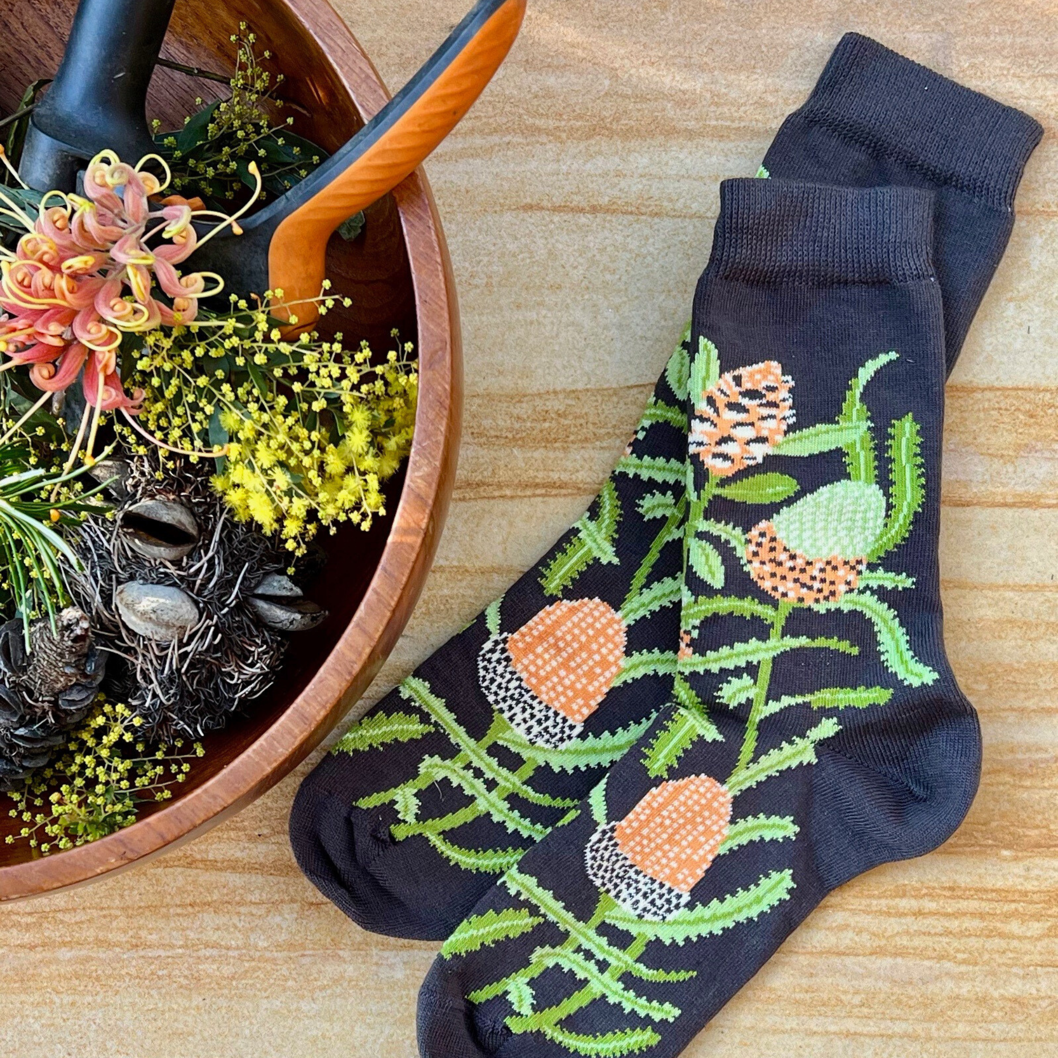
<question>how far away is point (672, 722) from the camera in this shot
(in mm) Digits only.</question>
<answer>635</answer>
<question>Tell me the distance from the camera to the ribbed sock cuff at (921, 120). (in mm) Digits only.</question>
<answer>635</answer>
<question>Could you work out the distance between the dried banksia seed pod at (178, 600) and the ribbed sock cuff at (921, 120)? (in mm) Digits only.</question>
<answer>351</answer>
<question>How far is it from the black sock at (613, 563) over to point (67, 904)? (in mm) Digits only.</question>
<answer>259</answer>
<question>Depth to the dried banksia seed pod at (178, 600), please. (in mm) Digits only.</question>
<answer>503</answer>
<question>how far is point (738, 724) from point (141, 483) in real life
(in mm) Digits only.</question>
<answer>261</answer>
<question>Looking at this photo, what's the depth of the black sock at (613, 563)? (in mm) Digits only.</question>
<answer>643</answer>
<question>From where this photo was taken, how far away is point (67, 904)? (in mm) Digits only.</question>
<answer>641</answer>
